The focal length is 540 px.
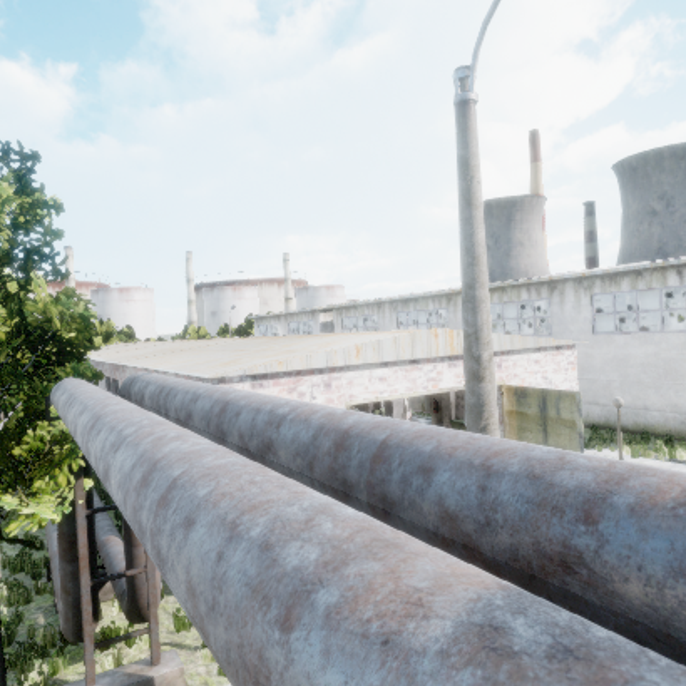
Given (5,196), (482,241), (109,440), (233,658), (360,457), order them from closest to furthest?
(233,658) → (360,457) → (109,440) → (482,241) → (5,196)

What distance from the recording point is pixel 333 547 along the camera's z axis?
126 cm

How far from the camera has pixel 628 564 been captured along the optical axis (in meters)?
1.57

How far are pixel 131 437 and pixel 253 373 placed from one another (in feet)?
29.5

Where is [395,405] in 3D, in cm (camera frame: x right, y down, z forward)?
(199, 248, 2128)

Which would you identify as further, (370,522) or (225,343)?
(225,343)

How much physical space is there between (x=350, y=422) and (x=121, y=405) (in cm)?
207

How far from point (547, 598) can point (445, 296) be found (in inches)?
1429

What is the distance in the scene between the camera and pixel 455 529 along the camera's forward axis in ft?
6.95

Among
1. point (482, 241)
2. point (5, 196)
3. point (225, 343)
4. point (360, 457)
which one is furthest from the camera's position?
point (225, 343)

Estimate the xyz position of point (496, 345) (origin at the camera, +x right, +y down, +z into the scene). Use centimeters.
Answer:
(443, 8, 1609)

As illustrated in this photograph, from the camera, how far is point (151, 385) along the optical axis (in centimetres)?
686

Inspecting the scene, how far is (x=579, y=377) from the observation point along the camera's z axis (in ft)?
96.3

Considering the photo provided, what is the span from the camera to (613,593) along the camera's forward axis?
5.23 feet

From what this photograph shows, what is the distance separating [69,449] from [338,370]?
274 inches

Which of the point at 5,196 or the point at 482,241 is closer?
the point at 482,241

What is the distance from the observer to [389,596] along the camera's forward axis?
1.05 metres

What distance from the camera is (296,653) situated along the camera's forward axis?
3.53 feet

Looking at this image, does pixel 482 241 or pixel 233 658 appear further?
pixel 482 241

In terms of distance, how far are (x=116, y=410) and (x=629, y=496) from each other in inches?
133

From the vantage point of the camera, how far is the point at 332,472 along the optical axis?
9.48ft

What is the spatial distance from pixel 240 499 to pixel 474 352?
208 inches

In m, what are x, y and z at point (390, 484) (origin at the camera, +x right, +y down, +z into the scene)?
(0.21, 0.65, 2.47)
